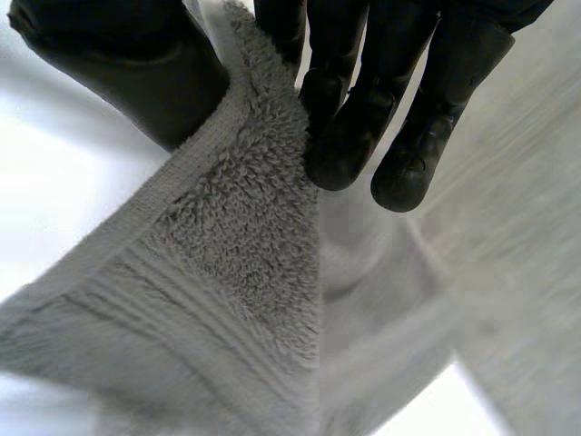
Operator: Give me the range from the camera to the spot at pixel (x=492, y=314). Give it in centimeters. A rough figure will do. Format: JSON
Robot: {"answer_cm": 55}
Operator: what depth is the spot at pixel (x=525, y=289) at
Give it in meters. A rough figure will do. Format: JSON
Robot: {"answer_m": 0.53}
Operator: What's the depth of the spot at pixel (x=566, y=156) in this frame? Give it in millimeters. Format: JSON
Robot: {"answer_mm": 506}
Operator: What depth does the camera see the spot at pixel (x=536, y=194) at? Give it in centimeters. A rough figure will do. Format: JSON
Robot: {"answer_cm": 53}
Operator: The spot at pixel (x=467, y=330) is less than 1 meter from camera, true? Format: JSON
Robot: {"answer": true}
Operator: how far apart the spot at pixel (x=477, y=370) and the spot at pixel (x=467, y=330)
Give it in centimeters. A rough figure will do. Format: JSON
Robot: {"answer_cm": 6}
